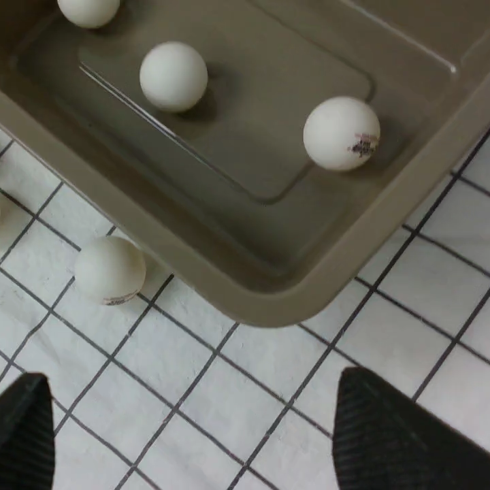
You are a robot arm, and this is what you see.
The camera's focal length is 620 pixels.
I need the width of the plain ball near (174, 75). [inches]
1.6 in
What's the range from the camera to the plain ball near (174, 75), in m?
0.358 m
